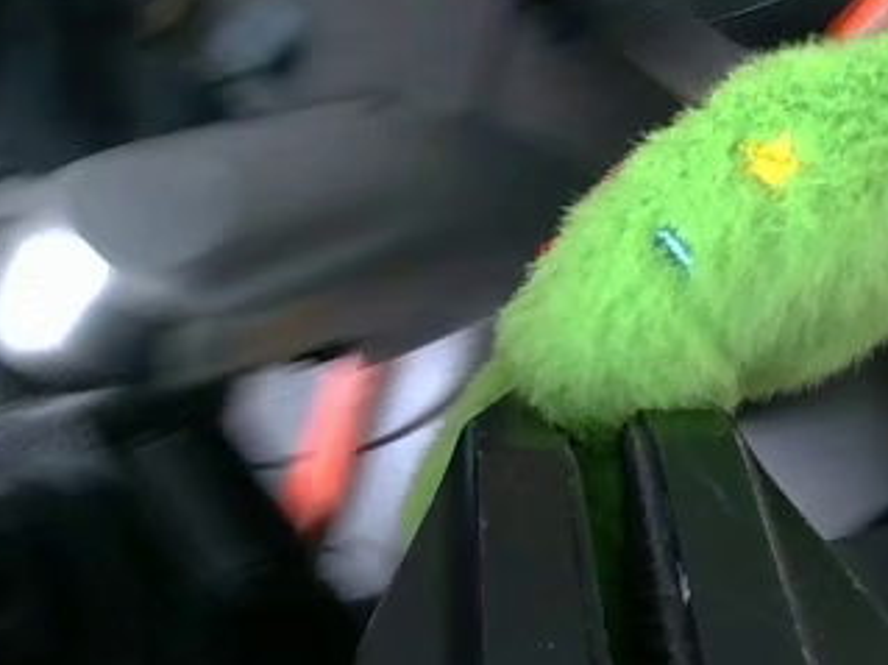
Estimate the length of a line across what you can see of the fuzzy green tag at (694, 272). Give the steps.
Physical size ~ 2.4 cm
Endpoints: (614, 168), (785, 391)
Apparent size = sqrt((785 - 614)**2 + (391 - 168)**2) = 281 px
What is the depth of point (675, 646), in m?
0.067
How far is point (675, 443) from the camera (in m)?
0.077
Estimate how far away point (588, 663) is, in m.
0.064
